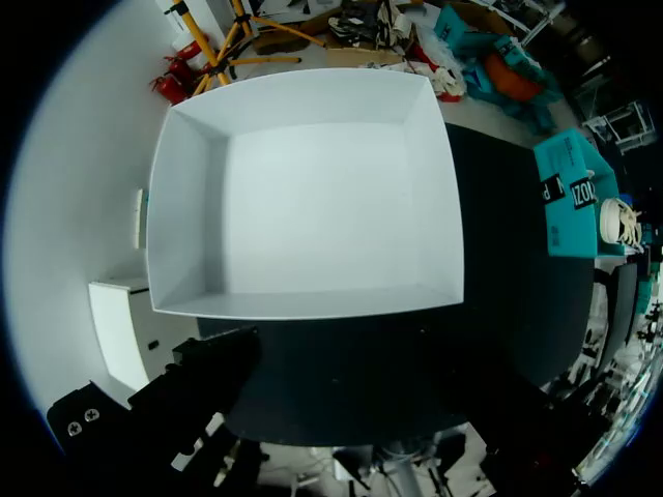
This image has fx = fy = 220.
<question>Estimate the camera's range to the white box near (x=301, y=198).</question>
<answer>~34.3cm</answer>
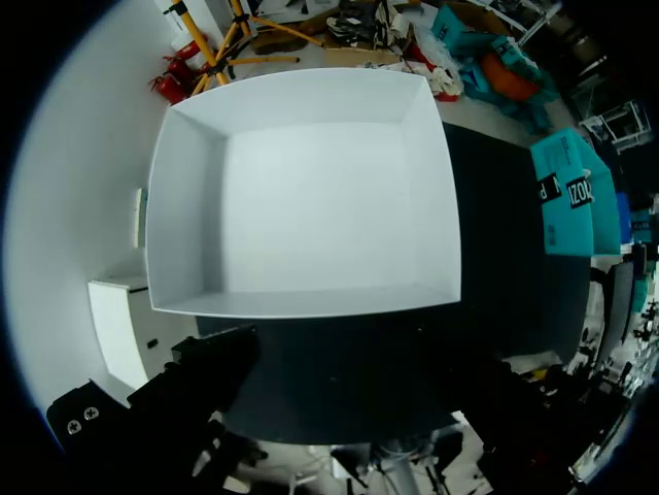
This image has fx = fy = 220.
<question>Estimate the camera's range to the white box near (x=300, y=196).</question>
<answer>~34.3cm</answer>
